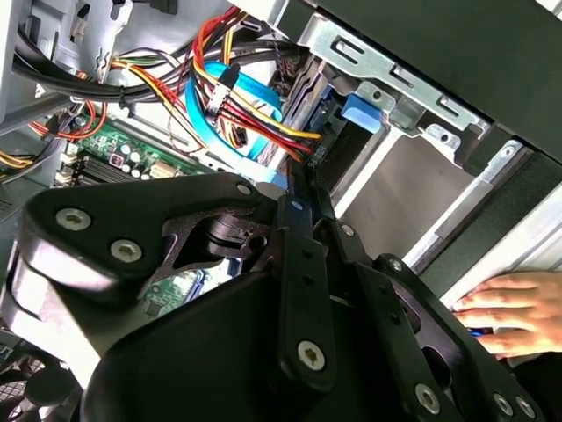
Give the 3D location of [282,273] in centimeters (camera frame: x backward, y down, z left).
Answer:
(-8.3, 1.5, -0.1)

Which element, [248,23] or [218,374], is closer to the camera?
[218,374]

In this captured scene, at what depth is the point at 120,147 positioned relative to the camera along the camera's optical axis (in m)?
0.31

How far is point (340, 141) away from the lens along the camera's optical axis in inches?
6.32

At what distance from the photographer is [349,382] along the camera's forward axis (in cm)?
7.2

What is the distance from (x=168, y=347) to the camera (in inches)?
2.44

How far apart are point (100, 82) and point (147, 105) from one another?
0.06 meters

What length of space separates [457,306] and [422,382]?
39.9 cm

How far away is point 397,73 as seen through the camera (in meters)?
0.13

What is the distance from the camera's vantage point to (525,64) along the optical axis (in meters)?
0.12

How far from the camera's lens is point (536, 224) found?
1.184ft

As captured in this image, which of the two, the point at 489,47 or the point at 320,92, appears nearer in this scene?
the point at 489,47

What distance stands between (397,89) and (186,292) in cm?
33.2

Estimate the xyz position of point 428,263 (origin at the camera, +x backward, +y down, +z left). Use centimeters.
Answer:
(-16.8, 2.6, -7.3)

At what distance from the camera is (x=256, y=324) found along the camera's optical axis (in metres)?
0.07

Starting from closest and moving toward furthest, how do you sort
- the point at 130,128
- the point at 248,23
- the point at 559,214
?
the point at 248,23
the point at 130,128
the point at 559,214

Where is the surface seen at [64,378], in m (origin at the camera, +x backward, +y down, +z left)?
(-0.332, 0.163, 0.208)

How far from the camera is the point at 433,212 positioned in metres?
0.20

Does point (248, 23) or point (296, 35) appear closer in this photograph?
point (296, 35)

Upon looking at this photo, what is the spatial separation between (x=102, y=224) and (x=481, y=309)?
430mm

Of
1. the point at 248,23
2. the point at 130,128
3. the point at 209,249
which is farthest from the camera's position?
the point at 130,128

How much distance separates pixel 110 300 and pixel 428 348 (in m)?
0.09

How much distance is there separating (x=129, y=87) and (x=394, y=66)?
0.647ft
